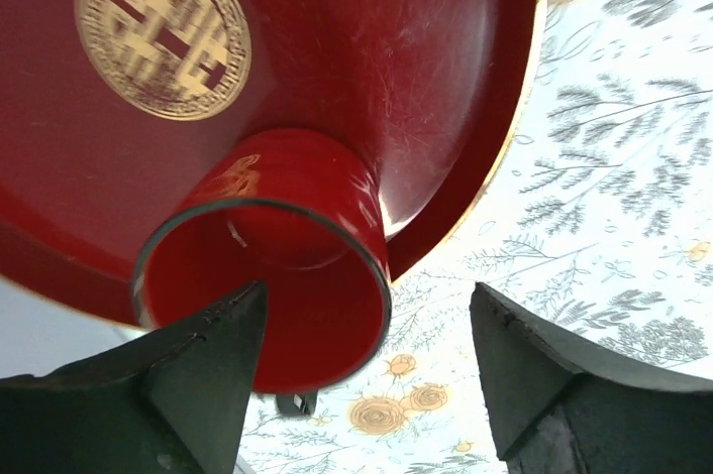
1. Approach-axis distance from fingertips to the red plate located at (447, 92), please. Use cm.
9.4 cm
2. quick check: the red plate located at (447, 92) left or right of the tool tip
Right
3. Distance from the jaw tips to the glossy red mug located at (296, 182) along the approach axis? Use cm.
2.3 cm
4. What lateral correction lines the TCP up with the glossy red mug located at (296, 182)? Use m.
0.023 m to the left
